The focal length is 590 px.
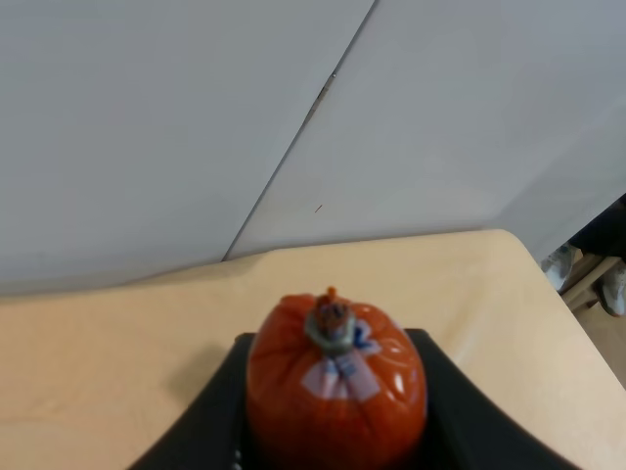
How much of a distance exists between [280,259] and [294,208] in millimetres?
61

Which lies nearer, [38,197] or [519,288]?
[38,197]

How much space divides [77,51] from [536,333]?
0.594 meters

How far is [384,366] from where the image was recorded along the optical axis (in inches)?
3.43

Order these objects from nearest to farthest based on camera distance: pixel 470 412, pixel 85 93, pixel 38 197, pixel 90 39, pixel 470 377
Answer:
pixel 470 412
pixel 90 39
pixel 85 93
pixel 38 197
pixel 470 377

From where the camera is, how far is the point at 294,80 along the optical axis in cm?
42.0

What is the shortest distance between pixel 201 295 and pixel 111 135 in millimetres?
186

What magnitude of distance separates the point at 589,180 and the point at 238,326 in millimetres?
648

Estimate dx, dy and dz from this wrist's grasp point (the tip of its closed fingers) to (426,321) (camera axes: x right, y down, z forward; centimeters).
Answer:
(11.5, 6.4, 52.1)

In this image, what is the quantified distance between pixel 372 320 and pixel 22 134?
12.84 inches

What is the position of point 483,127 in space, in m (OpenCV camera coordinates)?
(0.170, -0.110, 0.610)

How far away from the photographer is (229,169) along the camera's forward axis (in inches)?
18.63

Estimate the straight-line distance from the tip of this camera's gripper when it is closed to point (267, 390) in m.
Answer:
0.035

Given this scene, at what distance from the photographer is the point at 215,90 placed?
39.3 centimetres

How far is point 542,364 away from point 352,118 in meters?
0.384

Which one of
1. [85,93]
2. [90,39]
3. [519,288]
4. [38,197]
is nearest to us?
[90,39]

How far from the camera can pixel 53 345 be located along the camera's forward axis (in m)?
0.438

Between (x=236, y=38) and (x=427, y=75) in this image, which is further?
(x=427, y=75)

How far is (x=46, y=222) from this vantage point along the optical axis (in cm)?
42.9

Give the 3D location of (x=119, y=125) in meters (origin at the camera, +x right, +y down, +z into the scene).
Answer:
(-0.125, -0.070, 0.382)

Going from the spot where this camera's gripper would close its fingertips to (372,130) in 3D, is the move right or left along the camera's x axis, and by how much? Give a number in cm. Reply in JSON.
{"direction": "right", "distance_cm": 4.5}

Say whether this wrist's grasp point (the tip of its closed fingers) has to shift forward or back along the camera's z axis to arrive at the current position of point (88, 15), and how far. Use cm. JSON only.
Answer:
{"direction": "forward", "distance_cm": 18.8}

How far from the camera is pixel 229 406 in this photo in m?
0.089

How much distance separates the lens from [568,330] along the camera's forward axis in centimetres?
75.1

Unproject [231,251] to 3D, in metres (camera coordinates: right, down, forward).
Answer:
(-0.083, 0.014, 0.583)

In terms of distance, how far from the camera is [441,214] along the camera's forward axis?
752mm

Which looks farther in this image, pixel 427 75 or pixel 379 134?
pixel 379 134
